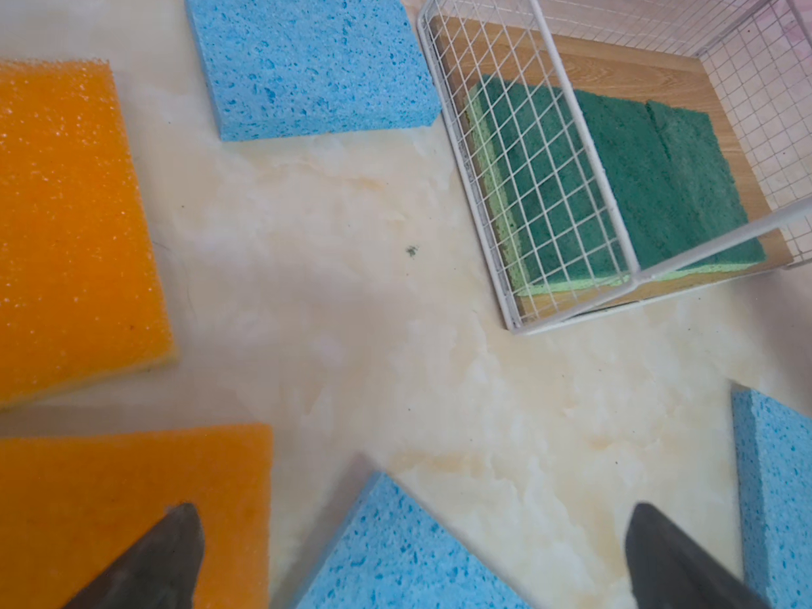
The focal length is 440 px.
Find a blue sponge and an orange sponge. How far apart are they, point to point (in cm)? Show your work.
Blue sponge: pixel (314, 65), depth ≈ 22.3 cm
Orange sponge: pixel (29, 308), depth ≈ 14.2 cm
Difference in the image plane ≈ 13.2 cm
Depth difference = 22.3 - 14.2 = 8.1 cm
Distance = √(difference in the image plane² + depth difference²) = √(13.2² + 8.1²) = 15.5 cm
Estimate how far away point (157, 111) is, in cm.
20.0
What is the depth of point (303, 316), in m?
0.197
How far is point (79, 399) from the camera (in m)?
0.156
